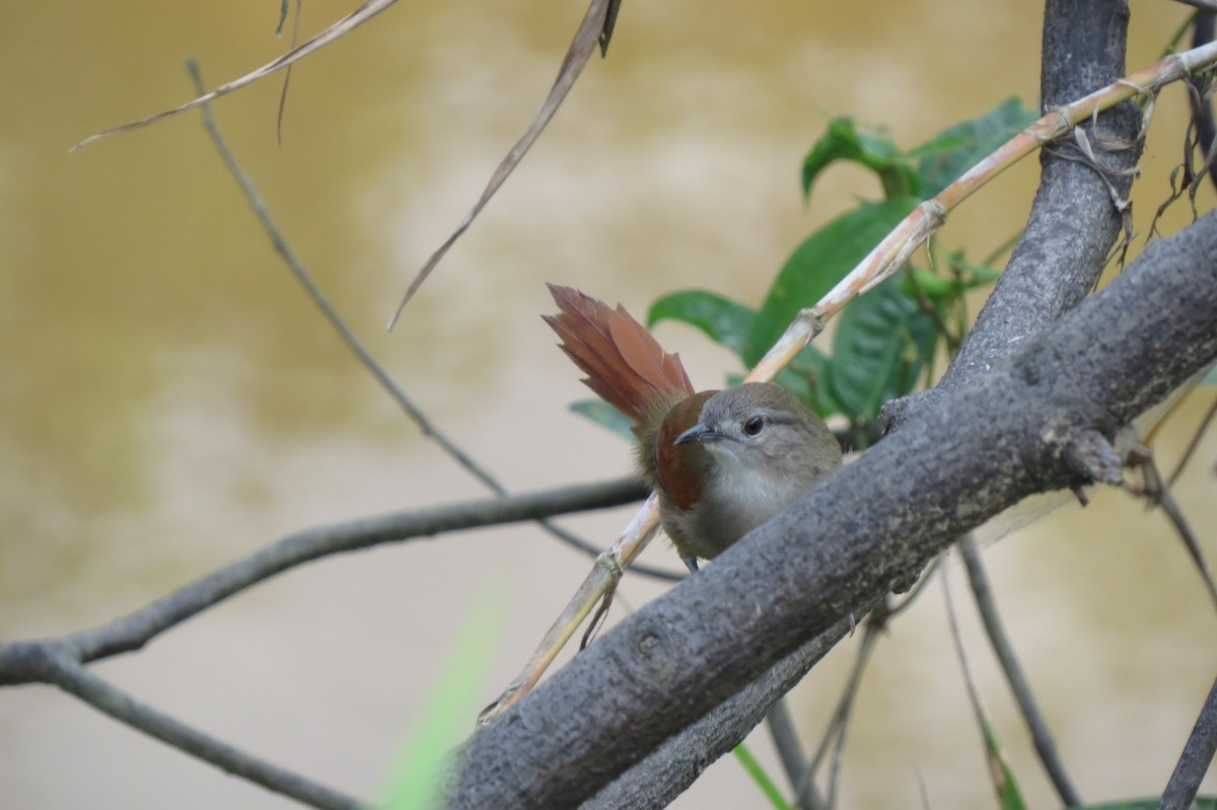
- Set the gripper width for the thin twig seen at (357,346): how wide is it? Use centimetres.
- 0.4 cm
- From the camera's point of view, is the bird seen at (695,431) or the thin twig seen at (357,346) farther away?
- the thin twig
